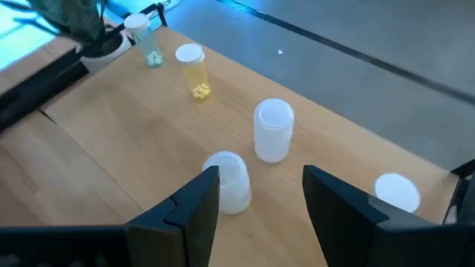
Question: the fingertips are the origin. camera axes are x forward, y left, z up. where is the white bottle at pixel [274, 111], in inches?
Answer: (3.2, -0.6, 1.4)

